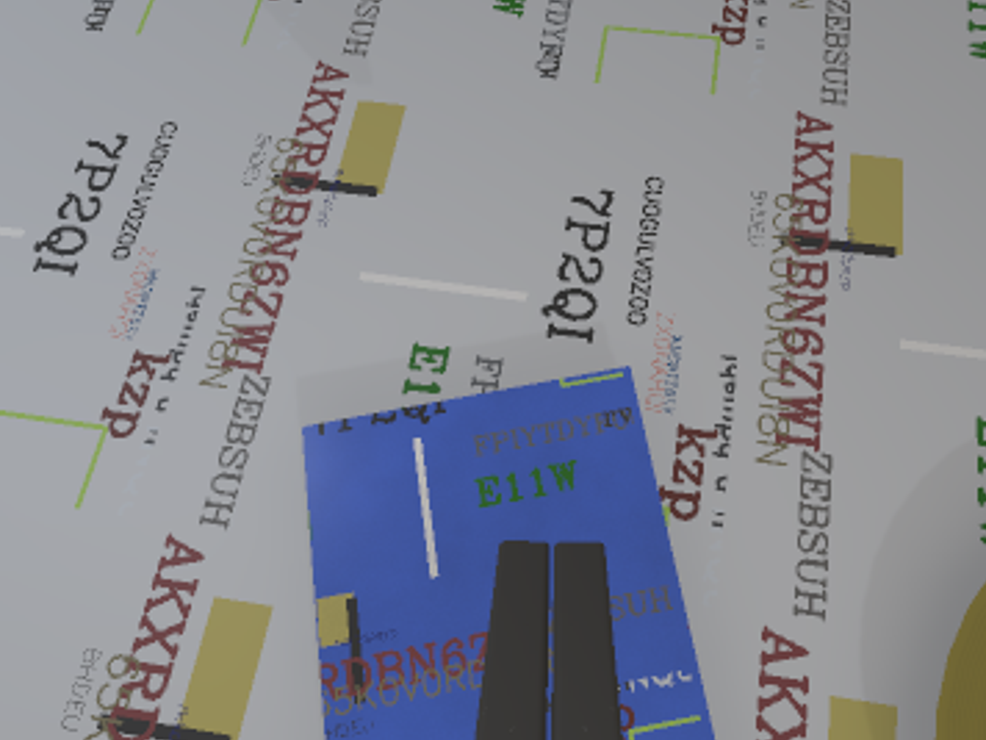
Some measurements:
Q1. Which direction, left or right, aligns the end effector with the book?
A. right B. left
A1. B. left

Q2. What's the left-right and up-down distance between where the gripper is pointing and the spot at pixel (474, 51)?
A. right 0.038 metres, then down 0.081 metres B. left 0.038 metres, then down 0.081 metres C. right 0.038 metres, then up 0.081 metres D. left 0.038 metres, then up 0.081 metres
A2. D. left 0.038 metres, then up 0.081 metres

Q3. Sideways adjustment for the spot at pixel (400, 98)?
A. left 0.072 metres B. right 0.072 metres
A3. A. left 0.072 metres

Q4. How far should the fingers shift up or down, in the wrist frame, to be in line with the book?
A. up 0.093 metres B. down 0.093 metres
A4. B. down 0.093 metres

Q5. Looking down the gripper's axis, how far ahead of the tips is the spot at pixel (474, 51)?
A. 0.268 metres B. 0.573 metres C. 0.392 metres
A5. A. 0.268 metres

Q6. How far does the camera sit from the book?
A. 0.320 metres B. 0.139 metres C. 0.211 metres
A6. C. 0.211 metres

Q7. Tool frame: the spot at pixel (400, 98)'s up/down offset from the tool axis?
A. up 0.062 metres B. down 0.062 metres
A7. A. up 0.062 metres

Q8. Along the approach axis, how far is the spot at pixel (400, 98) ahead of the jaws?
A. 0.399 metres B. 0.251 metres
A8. B. 0.251 metres

